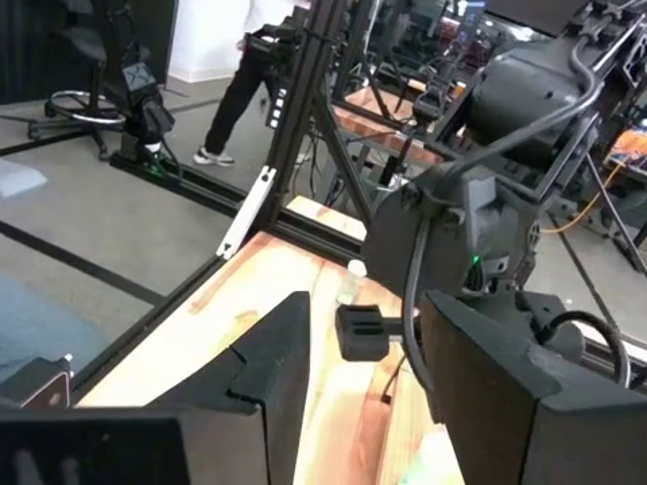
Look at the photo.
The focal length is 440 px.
- Which would the camera see as farther away: the spot at column 281, row 28 or the spot at column 520, row 352?
A: the spot at column 281, row 28
B: the spot at column 520, row 352
- A
- What's the depth to the spot at column 4, row 419?
A: 3.5 centimetres
B: 2.0 centimetres
C: 6.1 centimetres
- A
- Please verify whether the lens is less than 5 centimetres from the spot at column 294, row 361.
A: Yes
B: No
- B
- Camera distance of the spot at column 196, row 345?
A: 88.6 centimetres
B: 45.9 centimetres
- B
- In this picture, how far from the camera is the spot at column 7, row 158?
A: 154.5 centimetres
B: 225.7 centimetres
C: 329.7 centimetres
- B
- Depth estimate for the spot at column 557, row 225, please.
A: 1202.8 centimetres
B: 693.3 centimetres
C: 399.6 centimetres
- C
- How far is the spot at column 294, row 361 located from the spot at column 557, row 225?
A: 223.6 centimetres
B: 1803.2 centimetres
C: 899.2 centimetres
D: 448.4 centimetres
- D
